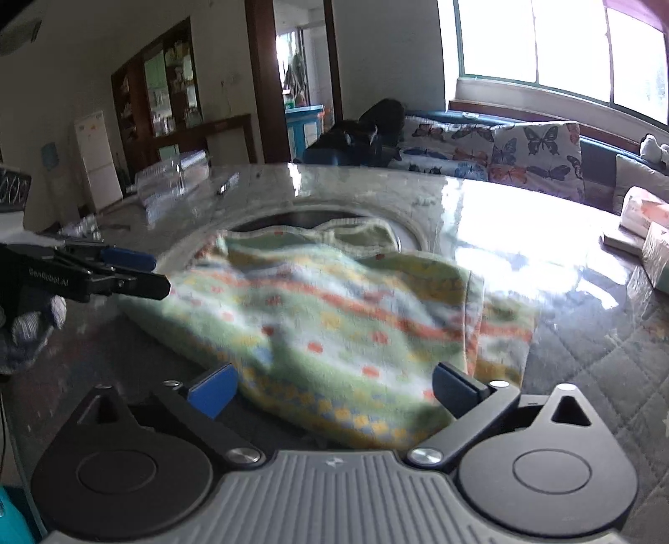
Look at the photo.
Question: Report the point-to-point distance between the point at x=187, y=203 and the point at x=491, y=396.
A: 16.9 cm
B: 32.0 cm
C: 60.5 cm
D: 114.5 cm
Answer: C

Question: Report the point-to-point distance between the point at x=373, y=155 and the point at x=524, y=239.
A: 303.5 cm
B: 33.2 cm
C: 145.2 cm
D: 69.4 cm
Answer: C

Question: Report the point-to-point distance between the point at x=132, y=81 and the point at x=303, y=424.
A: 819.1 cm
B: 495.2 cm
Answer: B

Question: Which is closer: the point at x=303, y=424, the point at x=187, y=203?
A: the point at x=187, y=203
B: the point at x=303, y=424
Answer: B

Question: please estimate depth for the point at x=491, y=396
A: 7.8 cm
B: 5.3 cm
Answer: A

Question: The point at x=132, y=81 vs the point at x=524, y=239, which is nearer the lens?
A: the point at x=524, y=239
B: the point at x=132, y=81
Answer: A

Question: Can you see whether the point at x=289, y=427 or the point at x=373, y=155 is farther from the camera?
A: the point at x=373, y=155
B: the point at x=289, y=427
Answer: A

